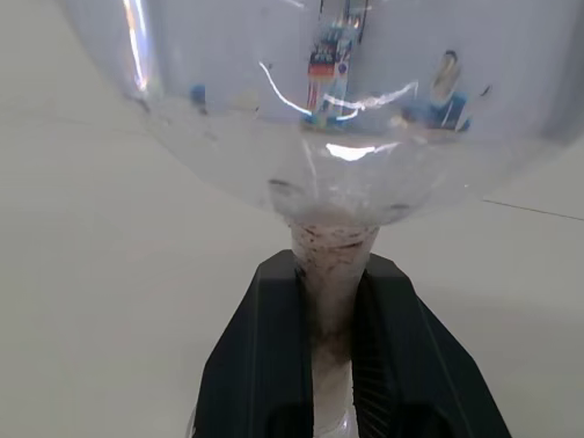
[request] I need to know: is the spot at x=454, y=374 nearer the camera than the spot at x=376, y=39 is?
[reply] Yes.
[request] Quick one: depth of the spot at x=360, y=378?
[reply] About 3.0 inches.
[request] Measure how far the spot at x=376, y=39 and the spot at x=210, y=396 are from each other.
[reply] About 4.2 inches.
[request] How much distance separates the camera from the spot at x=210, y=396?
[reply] About 2.3 inches.
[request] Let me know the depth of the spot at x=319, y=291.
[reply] About 3.0 inches.
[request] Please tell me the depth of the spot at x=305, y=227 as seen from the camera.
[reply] About 2.8 inches.
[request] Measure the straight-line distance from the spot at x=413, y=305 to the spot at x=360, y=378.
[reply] About 0.6 inches.
